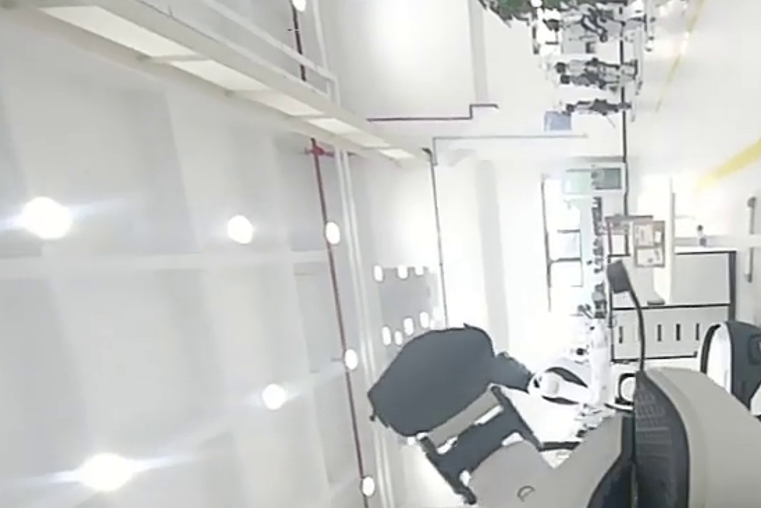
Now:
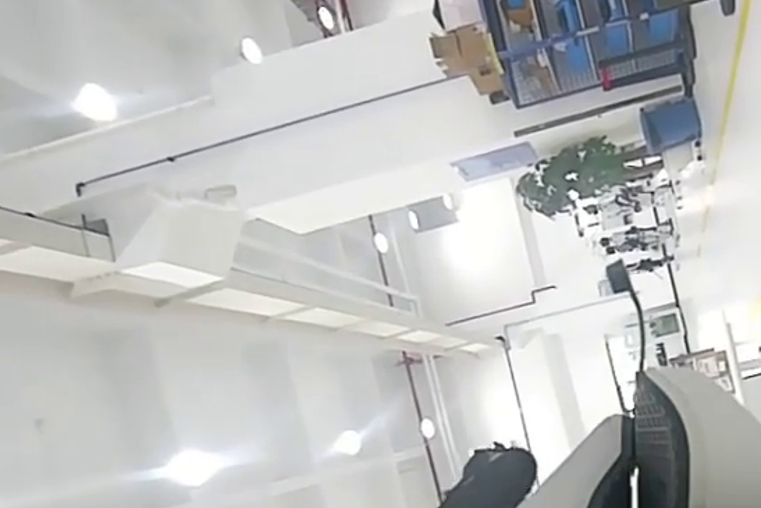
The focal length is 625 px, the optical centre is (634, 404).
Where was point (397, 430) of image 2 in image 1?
[297, 227]
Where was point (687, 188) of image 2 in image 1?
[662, 29]
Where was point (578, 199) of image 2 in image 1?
[539, 8]
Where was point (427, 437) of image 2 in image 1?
[331, 243]
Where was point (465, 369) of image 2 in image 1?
[382, 175]
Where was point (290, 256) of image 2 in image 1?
out of view
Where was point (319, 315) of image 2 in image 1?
[213, 70]
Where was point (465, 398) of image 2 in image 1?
[378, 209]
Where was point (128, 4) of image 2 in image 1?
out of view
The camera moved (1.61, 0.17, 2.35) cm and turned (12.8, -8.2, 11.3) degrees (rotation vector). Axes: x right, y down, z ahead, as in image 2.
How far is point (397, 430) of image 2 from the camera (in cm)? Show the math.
Same point in image 1: (297, 227)
Lens distortion: small
Corrected for the turn = (297, 227) rotated by (-12.8, 8.2, -11.3) degrees = (399, 431)
Shift in x = 399 - 397 = 2 px, too small to triangulate
Estimated depth ≈ 755.8 cm
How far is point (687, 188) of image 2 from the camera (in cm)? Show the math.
Same point in image 1: (662, 29)
Lens distortion: small
Corrected for the turn = (662, 29) rotated by (-12.8, 8.2, -11.3) degrees = (690, 189)
Shift in x = 690 - 687 = 3 px, too small to triangulate
Estimated depth ≈ 602.0 cm
